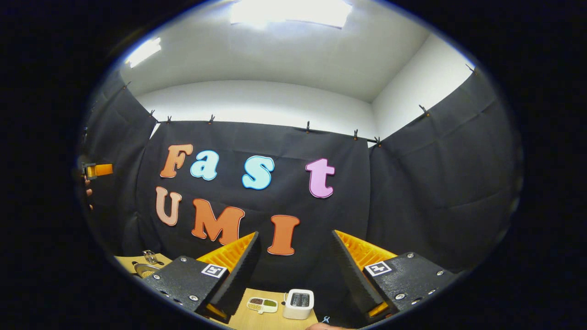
Range to pixel (215, 130)?
(1) 21 inches
(2) 52 inches
(3) 33 inches
3

Quick check: how far is pixel (186, 170) from pixel (295, 158)?
(1) 43 inches
(2) 26 inches
(3) 71 inches
2

Estimate the distance between the camera and pixel (186, 170).
(1) 30 inches
(2) 21 inches
1

